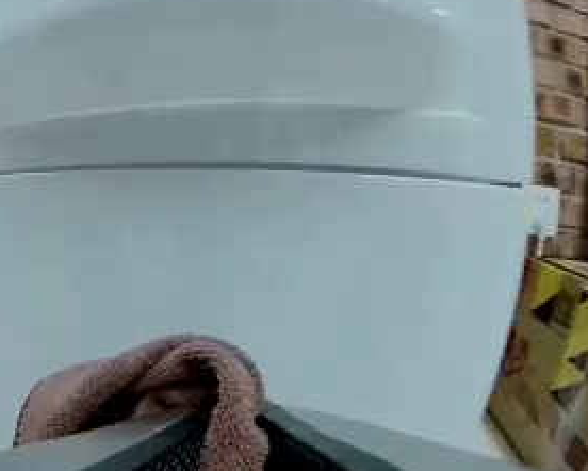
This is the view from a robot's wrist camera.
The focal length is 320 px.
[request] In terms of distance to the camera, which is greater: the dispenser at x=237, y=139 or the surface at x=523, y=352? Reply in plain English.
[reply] Ranking the dispenser at x=237, y=139 and the surface at x=523, y=352 by depth, the farther comes out as the surface at x=523, y=352.
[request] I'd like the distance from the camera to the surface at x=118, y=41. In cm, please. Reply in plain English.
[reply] The range from the camera to the surface at x=118, y=41 is 10.5 centimetres.
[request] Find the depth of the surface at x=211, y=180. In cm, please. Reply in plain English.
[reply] The distance between the camera and the surface at x=211, y=180 comes out to 11.6 centimetres.
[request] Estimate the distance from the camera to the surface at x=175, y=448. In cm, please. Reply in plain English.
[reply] The depth of the surface at x=175, y=448 is 7.1 centimetres.
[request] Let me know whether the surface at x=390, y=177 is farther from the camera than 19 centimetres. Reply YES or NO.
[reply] NO
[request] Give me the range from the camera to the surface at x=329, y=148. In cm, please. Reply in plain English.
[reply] The distance between the lens and the surface at x=329, y=148 is 11.4 centimetres.
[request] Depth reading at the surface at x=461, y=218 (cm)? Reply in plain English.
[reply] The distance from the camera to the surface at x=461, y=218 is 11.8 centimetres.
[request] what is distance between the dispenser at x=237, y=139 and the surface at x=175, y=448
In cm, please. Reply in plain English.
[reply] From the dispenser at x=237, y=139 to the surface at x=175, y=448 it is 10.1 centimetres.
